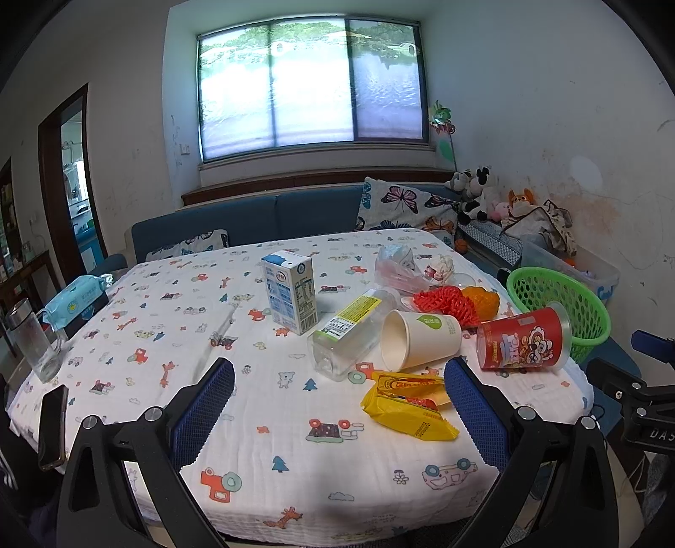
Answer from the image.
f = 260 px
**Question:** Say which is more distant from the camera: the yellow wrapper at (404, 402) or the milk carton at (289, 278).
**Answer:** The milk carton

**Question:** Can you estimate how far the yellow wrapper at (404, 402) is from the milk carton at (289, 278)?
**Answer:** 202 millimeters

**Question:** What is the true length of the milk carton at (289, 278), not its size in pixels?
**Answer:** 117 millimeters

